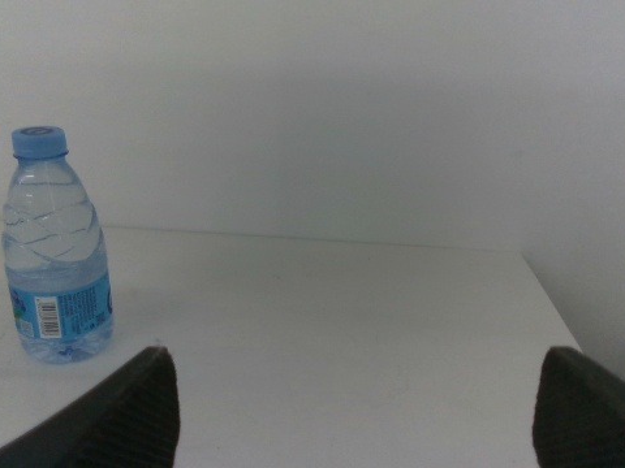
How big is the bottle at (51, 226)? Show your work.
Actual size ≈ 16.7 cm
Opposite edges: (40, 126), (67, 362)
Size in the image = √((67 − 40)² + (362 − 126)²) = 238 px
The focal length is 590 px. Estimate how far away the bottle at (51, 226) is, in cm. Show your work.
Distance = focal length × actual size / size in the image = 590 × 16.7 / 238 = 41.4 cm
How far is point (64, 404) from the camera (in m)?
0.39
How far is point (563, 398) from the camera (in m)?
0.11
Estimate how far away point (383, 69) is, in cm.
57.7
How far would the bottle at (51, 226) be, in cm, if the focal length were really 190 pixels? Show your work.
Distance = focal length × actual size / size in the image = 190 × 16.7 / 238 = 13.3 cm
